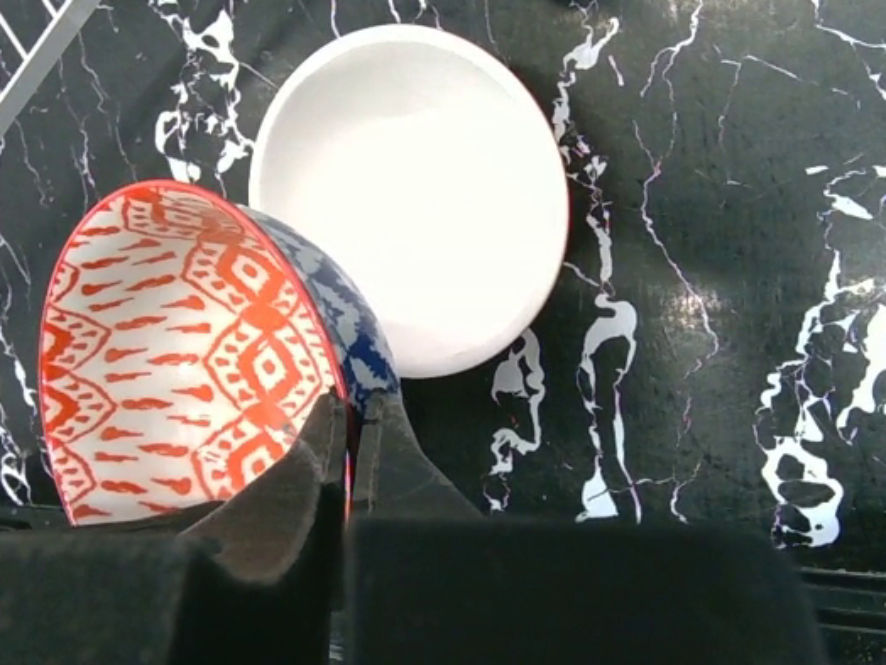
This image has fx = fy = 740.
What is the current distance between the fingertips and the orange-rimmed bowl seen at [190, 362]? (Unit: centimetres) Return JSON.
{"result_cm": 8.5}
